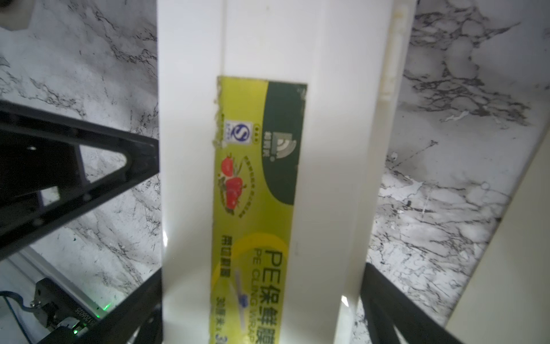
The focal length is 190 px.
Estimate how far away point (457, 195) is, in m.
0.14
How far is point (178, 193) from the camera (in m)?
0.07
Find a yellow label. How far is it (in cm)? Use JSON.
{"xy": [260, 115], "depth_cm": 6.4}
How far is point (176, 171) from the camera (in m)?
0.07
